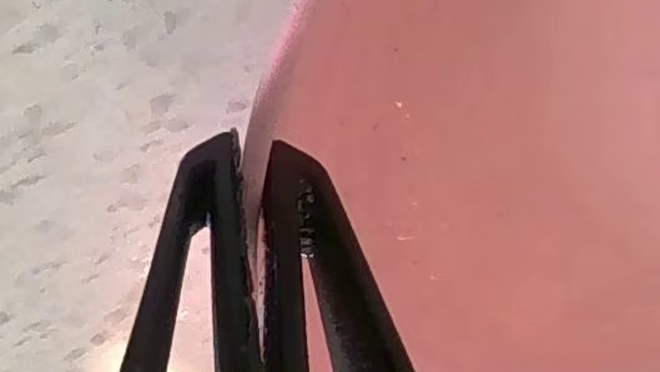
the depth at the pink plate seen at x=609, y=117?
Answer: 17.2 centimetres
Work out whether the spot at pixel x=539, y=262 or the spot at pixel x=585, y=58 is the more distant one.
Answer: the spot at pixel x=539, y=262
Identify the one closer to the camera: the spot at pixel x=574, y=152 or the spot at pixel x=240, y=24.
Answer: the spot at pixel x=240, y=24
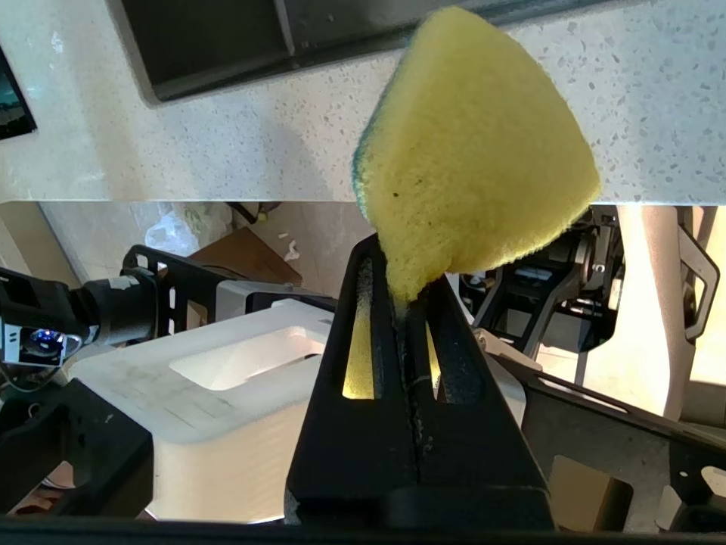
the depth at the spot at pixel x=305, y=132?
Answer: 37.5 centimetres
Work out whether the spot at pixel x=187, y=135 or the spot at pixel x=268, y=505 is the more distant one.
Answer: the spot at pixel x=187, y=135
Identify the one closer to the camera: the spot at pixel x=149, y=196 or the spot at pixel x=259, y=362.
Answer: the spot at pixel x=259, y=362
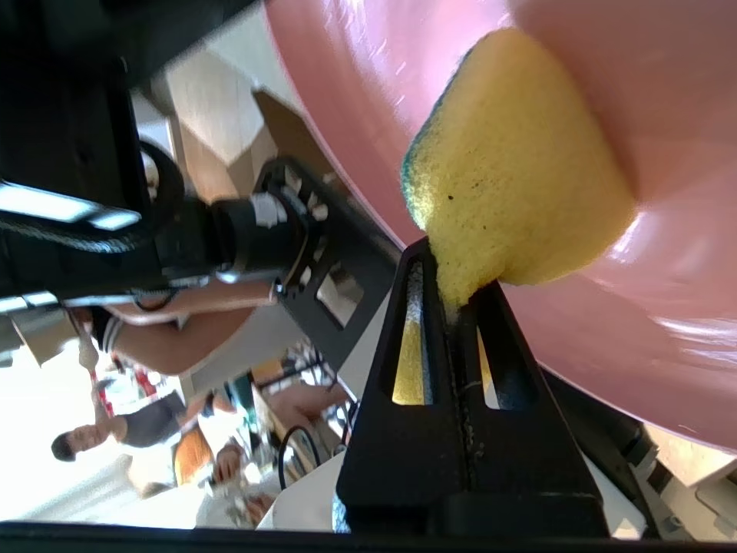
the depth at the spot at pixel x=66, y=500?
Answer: 364.6 centimetres
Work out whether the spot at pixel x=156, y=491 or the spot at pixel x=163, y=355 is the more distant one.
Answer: the spot at pixel x=156, y=491
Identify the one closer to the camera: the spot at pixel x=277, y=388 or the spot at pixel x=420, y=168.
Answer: the spot at pixel x=420, y=168
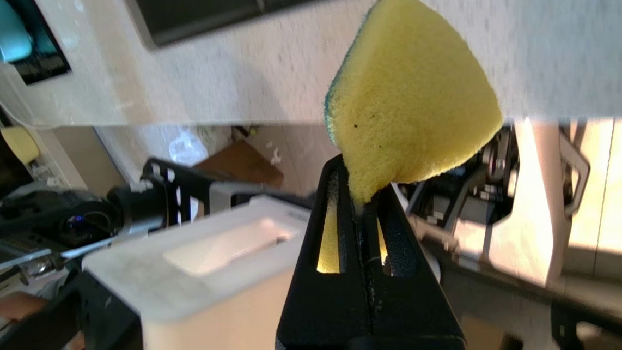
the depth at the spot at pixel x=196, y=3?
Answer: 38.5 centimetres
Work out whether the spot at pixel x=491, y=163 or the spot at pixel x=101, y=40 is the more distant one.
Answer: the spot at pixel x=491, y=163
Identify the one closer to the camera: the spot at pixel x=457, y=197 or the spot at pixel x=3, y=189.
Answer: the spot at pixel x=457, y=197
